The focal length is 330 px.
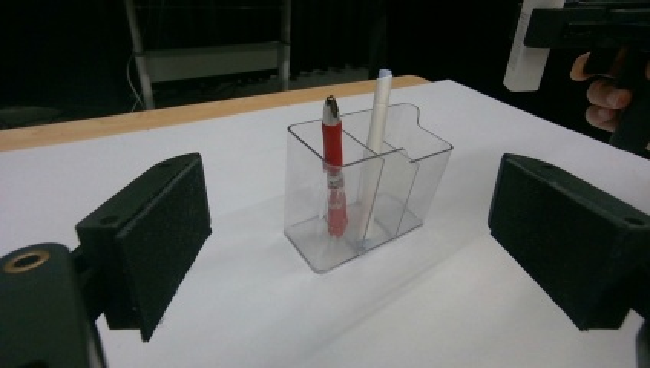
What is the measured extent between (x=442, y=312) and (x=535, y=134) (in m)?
0.421

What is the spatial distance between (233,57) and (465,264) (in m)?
1.792

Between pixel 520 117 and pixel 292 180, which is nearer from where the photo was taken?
pixel 292 180

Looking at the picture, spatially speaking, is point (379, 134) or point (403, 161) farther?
point (379, 134)

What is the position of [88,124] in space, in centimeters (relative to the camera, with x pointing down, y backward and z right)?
(-8.2, -45.6, -32.7)

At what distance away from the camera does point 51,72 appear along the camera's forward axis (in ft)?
5.134

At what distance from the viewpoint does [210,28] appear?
197.3cm

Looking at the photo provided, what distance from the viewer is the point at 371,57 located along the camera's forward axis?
1643 millimetres

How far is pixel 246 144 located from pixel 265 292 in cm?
22.0

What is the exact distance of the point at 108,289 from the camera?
0.065 metres

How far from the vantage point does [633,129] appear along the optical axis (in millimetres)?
259

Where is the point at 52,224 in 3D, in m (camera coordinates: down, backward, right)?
(0.034, -0.282, -0.233)

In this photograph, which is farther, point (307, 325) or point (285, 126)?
point (285, 126)

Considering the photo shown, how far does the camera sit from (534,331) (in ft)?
0.793

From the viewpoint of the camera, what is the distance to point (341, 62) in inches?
108.47

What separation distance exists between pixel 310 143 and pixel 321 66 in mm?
2584

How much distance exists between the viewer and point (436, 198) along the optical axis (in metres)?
0.366

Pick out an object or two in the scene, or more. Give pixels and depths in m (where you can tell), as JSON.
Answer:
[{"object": "red pen", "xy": [333, 163], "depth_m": 0.211}, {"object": "white pen", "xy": [376, 146]}]
